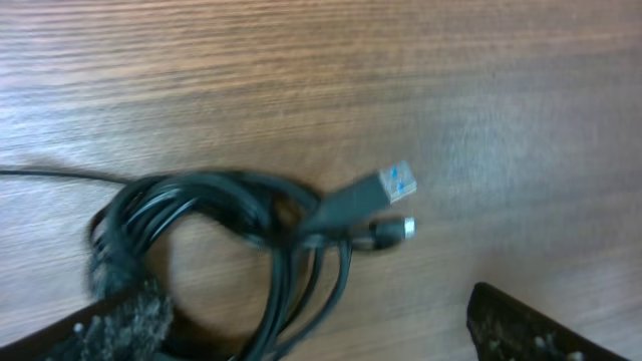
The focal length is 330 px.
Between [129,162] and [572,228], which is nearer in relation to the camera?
[129,162]

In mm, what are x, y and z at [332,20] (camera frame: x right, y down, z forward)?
(5, -77, 154)

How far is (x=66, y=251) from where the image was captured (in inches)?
5.38

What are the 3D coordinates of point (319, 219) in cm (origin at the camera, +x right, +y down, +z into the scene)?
(-0.1, 1.7, 15.1)

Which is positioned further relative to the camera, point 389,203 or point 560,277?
point 560,277

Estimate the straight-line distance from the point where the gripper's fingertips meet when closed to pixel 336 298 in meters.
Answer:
0.069

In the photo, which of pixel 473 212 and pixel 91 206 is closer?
pixel 91 206

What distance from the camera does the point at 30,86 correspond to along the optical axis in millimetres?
131

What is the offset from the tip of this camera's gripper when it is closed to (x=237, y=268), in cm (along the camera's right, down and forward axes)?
(-3.8, 0.7, 5.6)

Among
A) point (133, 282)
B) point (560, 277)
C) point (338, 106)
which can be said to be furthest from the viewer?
point (560, 277)

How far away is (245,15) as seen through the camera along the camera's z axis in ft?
0.481

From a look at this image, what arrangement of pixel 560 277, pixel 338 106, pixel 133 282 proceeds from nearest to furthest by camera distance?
1. pixel 133 282
2. pixel 338 106
3. pixel 560 277

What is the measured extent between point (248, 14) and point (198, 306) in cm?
13.5

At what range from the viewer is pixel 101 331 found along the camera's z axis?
68mm

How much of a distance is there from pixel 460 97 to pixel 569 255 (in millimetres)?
114

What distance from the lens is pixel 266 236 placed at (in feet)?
0.483

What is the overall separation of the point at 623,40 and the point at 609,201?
9.4 centimetres

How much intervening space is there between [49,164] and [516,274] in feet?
0.773

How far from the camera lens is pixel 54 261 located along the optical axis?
136 mm

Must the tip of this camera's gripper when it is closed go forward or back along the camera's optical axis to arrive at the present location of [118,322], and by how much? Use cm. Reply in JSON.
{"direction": "back", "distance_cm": 2.2}

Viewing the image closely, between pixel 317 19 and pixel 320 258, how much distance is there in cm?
11.4

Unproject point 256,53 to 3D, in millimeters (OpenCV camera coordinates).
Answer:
(-30, -58, 148)

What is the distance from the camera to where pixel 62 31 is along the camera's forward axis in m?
0.133

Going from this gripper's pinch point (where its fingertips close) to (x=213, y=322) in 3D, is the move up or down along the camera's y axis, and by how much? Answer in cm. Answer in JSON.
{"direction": "down", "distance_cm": 3.2}

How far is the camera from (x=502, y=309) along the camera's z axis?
8.0cm

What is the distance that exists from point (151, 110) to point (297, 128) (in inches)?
2.52

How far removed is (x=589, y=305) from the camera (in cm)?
19.3
